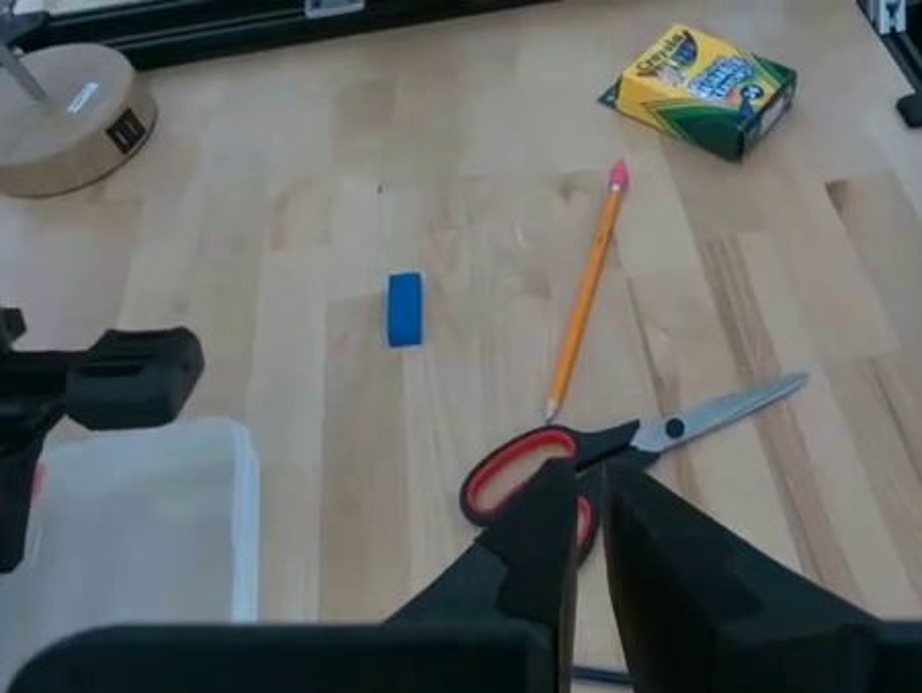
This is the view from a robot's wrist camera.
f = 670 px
To face the orange pencil head-on, the hand should translate 0.05 meters right and 0.02 meters up.
Counting only the direction the gripper points, the scissors is ahead of the jaw tips by 0.22 meters.
Relative to the jaws, the side-to-side position of the scissors is 0.04 meters right.
The depth of the orange pencil is 0.44 meters.
